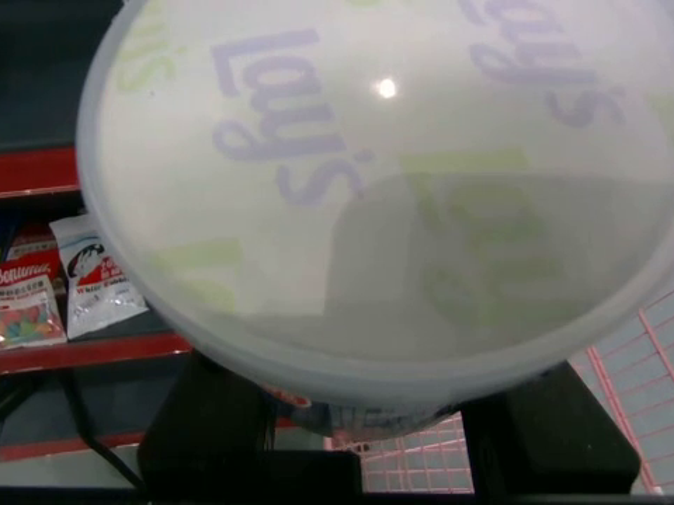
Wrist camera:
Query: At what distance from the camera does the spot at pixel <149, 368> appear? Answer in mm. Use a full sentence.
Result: Seen from the camera, the spot at pixel <149, 368> lies at a depth of 1124 mm.
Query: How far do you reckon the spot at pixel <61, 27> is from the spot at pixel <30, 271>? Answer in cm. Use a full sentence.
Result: Taking depth into account, the spot at pixel <61, 27> and the spot at pixel <30, 271> are 43.5 cm apart.
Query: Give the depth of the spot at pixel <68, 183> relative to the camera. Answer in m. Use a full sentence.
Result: The distance between the lens and the spot at pixel <68, 183> is 0.420 m.
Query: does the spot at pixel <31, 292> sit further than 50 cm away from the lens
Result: Yes
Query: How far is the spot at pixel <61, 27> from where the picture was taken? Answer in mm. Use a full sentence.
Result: The distance between the lens and the spot at pixel <61, 27> is 533 mm.
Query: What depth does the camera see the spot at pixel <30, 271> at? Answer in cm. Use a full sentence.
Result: The spot at pixel <30, 271> has a depth from the camera of 77.3 cm.
